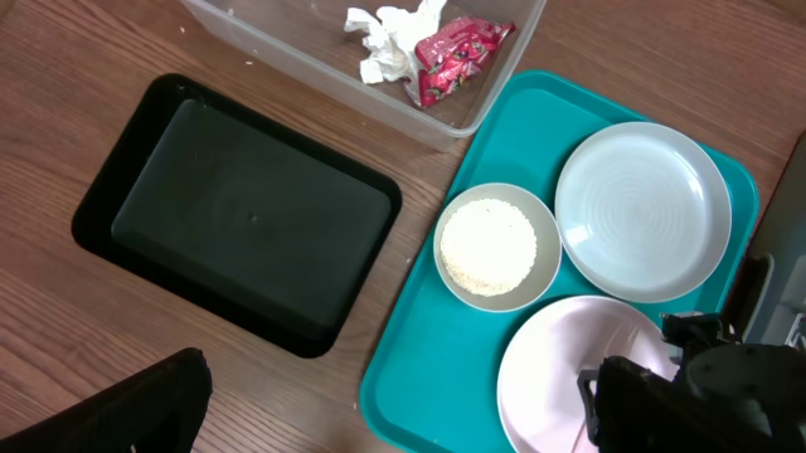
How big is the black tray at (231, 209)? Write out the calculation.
True size ≈ 27.2 cm
Edge pixels: (112, 151), (365, 277)
Size in pixels = √((365 - 112)² + (277 - 151)²) = 283 px
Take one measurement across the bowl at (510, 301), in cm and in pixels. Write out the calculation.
True size ≈ 12.3 cm
Edge pixels: (497, 183), (497, 311)
Size in pixels = 311 - 183 = 128 px
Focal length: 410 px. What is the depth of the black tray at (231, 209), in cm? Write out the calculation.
Depth = focal length × true size / size in pixels = 410 × 27.2 / 283 = 39.4 cm
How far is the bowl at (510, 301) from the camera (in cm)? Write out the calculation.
Depth = focal length × true size / size in pixels = 410 × 12.3 / 128 = 39.4 cm
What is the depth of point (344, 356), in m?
0.41
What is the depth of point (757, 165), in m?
0.45
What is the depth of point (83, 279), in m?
0.41
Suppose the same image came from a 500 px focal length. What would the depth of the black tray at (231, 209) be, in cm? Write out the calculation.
Depth = focal length × true size / size in pixels = 500 × 27.2 / 283 = 48.1 cm
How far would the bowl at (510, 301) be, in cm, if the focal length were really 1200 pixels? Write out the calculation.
Depth = focal length × true size / size in pixels = 1200 × 12.3 / 128 = 115.3 cm
